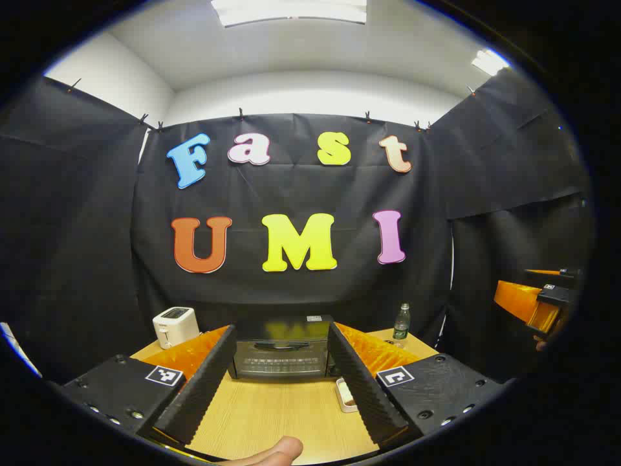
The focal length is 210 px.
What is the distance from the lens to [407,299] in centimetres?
89.1

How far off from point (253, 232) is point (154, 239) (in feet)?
1.614

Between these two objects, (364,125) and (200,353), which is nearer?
(200,353)

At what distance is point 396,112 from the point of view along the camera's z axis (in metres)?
1.117

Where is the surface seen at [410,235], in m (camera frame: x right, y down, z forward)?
(0.494, 0.013, 0.934)

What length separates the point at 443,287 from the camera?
2.880 ft

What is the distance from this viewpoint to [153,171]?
0.804 metres

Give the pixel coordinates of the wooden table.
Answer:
(276, 414)

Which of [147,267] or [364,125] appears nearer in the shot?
[147,267]

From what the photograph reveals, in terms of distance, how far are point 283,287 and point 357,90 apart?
1523 mm

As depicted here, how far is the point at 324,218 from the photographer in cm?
91.0

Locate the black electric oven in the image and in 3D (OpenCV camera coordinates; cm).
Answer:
(281, 353), at (-6.2, 33.5, 42.5)

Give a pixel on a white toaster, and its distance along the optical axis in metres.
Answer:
[174,325], 0.504 metres

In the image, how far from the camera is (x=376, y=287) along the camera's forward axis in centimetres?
87.4

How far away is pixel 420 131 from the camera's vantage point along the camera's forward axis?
101.4cm

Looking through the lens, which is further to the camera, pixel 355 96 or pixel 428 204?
pixel 355 96

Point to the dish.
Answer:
(346, 395)

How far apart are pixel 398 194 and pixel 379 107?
2.474 ft

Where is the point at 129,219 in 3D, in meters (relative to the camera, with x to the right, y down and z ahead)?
(-0.859, -0.081, 0.703)

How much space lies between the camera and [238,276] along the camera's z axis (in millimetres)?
808

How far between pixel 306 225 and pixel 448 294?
85.9 cm
